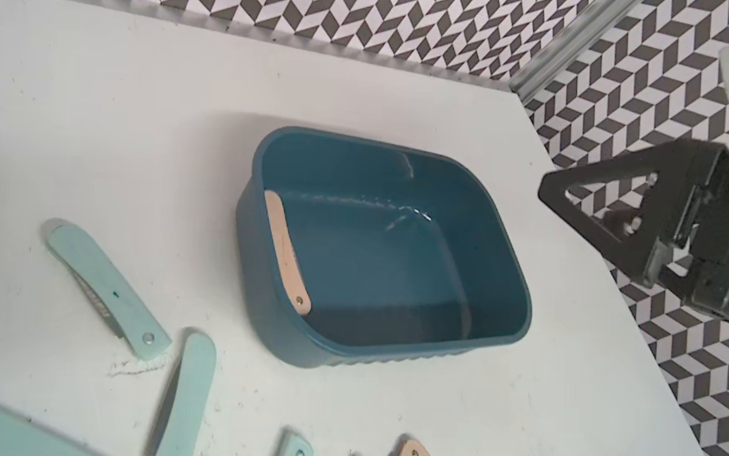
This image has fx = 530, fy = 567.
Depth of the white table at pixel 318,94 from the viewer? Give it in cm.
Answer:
54.0 cm from the camera.
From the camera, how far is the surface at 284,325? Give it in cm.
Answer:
Around 33.5 cm.
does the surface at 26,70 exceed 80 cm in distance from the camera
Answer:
Nope.
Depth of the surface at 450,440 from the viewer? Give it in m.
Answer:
Looks like 0.439 m.
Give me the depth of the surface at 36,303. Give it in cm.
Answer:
Around 28.9 cm.
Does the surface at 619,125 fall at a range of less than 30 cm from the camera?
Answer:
Nope.
